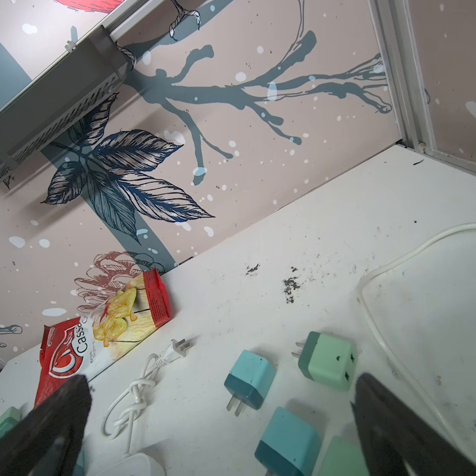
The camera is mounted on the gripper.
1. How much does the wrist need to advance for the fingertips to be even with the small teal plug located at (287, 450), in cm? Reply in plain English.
The forward distance from the fingertips along the gripper's axis to the small teal plug located at (287, 450) is 6 centimeters.
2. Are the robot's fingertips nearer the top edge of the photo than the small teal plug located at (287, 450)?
Yes.
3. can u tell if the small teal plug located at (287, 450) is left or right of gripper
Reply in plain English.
To center on the small teal plug located at (287, 450), the arm must translate right.
